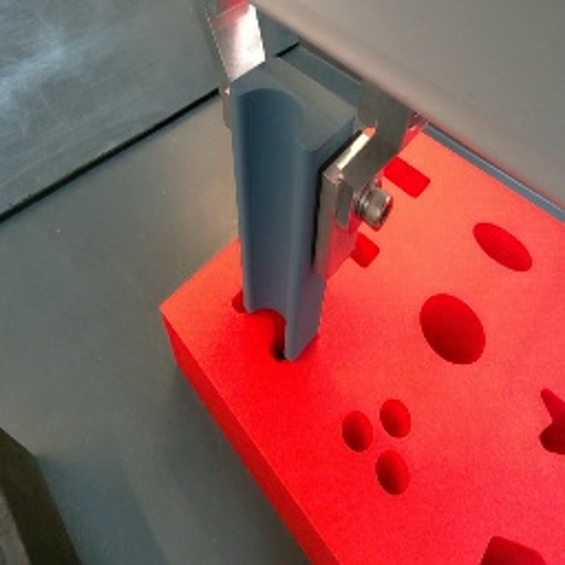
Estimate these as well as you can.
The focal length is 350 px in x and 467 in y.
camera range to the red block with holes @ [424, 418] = 16.7 centimeters.
